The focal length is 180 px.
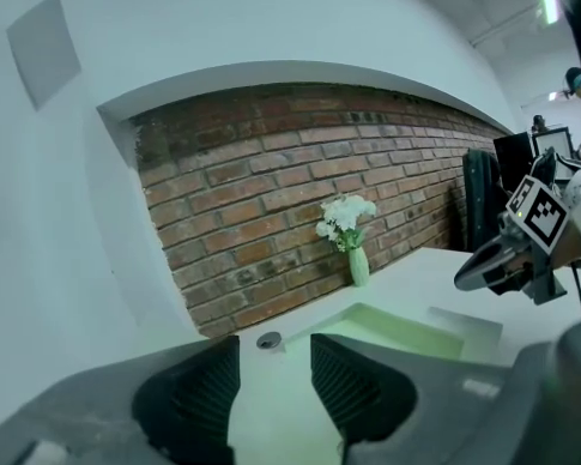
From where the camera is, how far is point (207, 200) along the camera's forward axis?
1.466ft

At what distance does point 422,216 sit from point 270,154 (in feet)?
2.253

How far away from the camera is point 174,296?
397 mm

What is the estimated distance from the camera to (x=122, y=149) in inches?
12.93

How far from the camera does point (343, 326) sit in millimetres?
376

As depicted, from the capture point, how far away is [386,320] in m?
0.315

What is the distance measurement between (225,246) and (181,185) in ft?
0.675

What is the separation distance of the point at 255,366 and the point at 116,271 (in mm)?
333

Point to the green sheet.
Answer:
(278, 460)

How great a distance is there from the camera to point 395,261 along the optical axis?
0.648 m

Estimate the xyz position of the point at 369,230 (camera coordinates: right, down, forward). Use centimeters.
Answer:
(27.6, -0.8, 61.5)

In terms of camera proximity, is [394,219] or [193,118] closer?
[193,118]

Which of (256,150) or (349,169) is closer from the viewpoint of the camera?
(256,150)

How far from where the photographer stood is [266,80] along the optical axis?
43.1cm

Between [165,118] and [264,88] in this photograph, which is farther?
[264,88]

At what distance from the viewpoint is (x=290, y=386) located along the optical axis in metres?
0.256

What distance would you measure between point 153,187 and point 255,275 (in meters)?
0.371

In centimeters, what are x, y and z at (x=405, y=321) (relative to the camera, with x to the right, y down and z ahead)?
(21.1, 15.7, 28.1)
